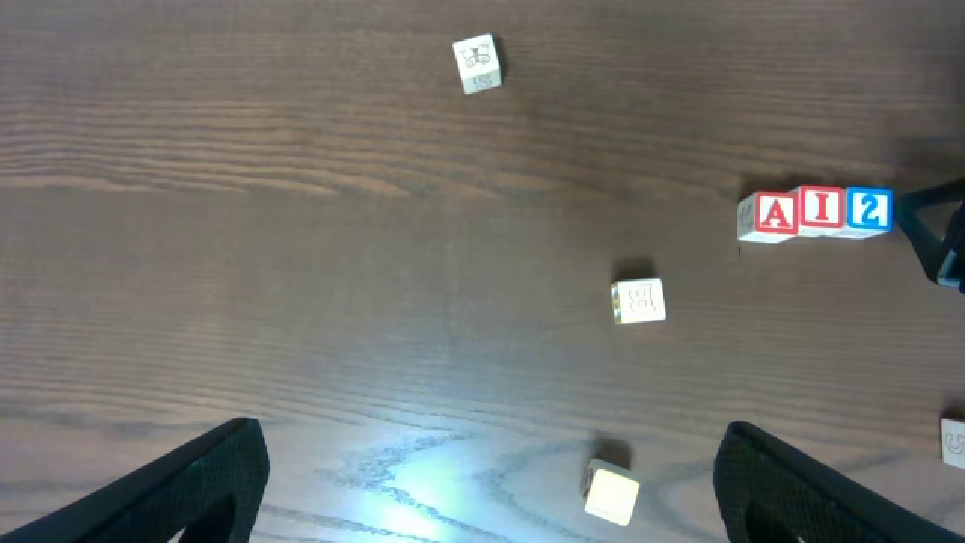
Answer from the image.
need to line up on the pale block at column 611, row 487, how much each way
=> 8.5 cm right, 20.2 cm down
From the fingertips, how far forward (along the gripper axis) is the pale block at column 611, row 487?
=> about 16.0 cm
